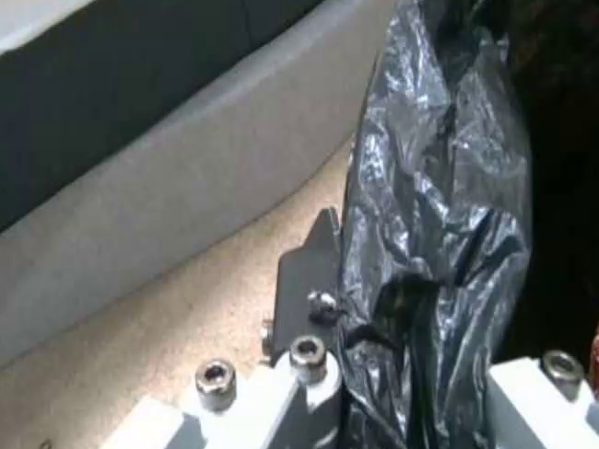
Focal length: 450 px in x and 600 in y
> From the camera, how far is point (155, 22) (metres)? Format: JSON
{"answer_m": 0.45}
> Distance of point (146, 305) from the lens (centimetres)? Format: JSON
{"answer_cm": 52}
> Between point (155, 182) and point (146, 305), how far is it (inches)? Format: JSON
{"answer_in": 4}
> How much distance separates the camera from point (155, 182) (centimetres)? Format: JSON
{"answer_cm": 49}
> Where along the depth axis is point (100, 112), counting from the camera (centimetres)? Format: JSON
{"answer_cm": 44}
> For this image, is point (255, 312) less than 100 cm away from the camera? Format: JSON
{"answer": true}
